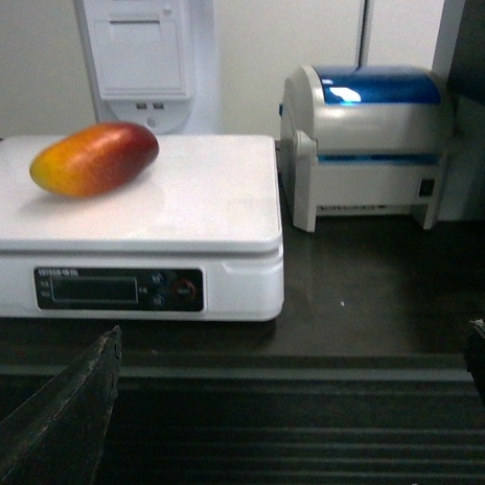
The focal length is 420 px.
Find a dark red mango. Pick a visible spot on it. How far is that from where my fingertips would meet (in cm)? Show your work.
Where the fingertips would meet: at (285, 343), depth ≈ 10.1 cm
Dark red mango: at (96, 159), depth ≈ 35.8 cm
Forward = object depth - fingertip depth = 35.8 - 10.1 = 25.7 cm
Right of the fingertips ≈ -13.8 cm
Down from the fingertips ≈ -9.8 cm
Total distance = sqrt(forward^2 + right^2 + down^2) = sqrt(25.7^2 + (-13.8)^2 + (-9.8)^2) = 30.8 cm
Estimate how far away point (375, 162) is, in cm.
47.1
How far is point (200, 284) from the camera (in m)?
0.327
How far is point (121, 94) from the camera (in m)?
0.574
